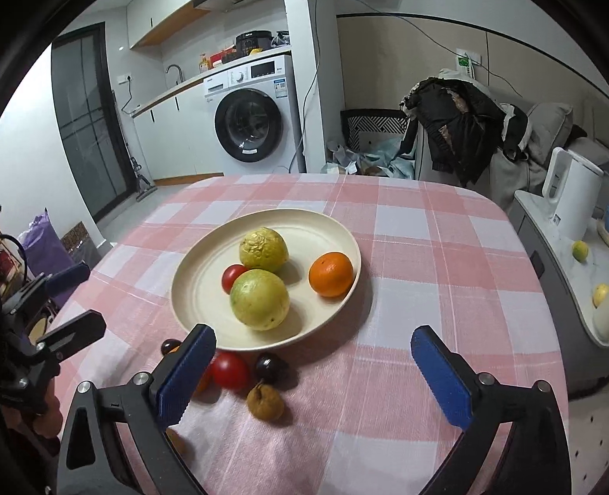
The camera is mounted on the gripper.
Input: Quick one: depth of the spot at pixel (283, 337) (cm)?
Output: Close to 18.3 centimetres.
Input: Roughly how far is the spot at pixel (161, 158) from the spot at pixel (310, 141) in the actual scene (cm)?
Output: They're about 174.8 centimetres apart.
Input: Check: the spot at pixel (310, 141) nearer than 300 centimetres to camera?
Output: yes
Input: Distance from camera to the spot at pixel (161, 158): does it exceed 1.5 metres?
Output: yes
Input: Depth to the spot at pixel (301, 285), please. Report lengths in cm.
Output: 22.6 centimetres or so.
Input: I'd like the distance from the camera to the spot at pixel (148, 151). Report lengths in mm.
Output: About 2092 millimetres.
